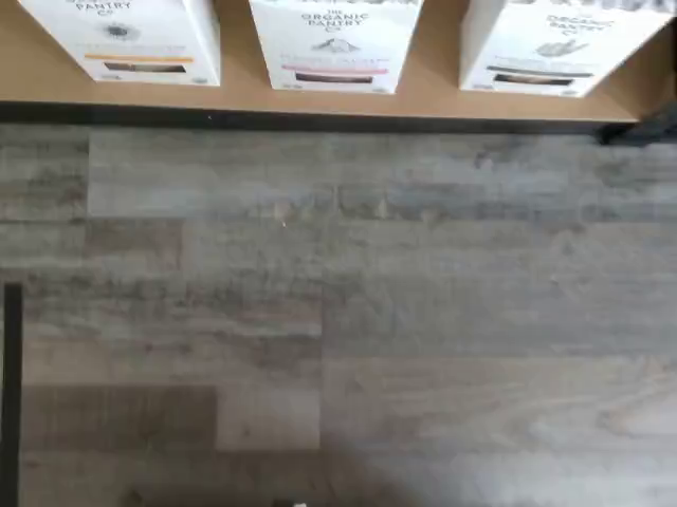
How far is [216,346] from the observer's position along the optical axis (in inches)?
26.30

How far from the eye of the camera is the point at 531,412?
0.672 metres

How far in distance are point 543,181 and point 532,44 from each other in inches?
8.40

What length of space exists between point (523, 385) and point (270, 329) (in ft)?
0.895

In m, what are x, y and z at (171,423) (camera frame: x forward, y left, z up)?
(0.661, 0.182, -0.163)

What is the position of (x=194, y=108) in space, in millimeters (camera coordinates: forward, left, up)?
(623, 150, 153)

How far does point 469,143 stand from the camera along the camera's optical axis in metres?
0.699

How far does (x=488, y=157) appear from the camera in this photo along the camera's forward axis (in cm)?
69.8

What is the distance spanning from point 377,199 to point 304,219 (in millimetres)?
82

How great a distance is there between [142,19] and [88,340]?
1.115 feet

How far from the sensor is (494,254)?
0.686 m

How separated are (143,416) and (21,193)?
267mm

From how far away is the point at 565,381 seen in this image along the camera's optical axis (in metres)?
0.676

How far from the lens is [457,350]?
26.55 inches

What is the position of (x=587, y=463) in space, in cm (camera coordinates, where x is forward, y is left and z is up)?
(67.1, -25.0, -20.7)

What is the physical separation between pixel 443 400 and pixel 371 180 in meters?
0.247

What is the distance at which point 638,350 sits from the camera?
68.3 cm

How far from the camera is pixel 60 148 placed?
68.2 cm
